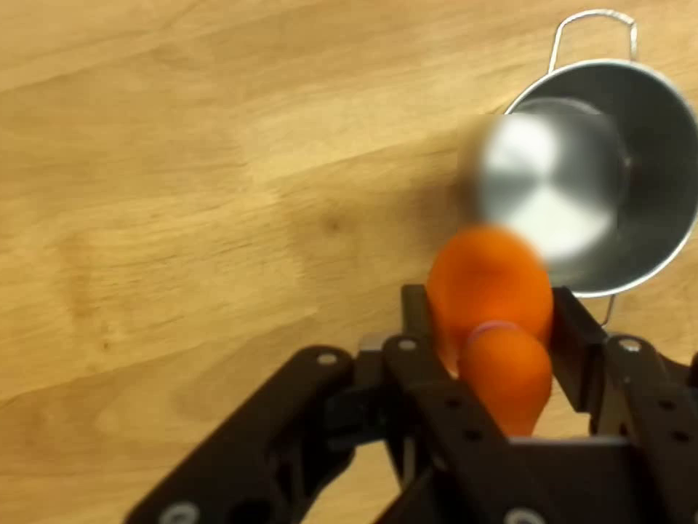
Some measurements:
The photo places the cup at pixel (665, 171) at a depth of 23.4 centimeters.
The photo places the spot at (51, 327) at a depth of 30.4 centimeters.
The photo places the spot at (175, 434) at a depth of 31.1 centimeters.
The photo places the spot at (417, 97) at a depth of 27.3 centimeters.
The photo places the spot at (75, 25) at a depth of 27.5 centimeters.
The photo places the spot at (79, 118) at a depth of 28.3 centimeters.
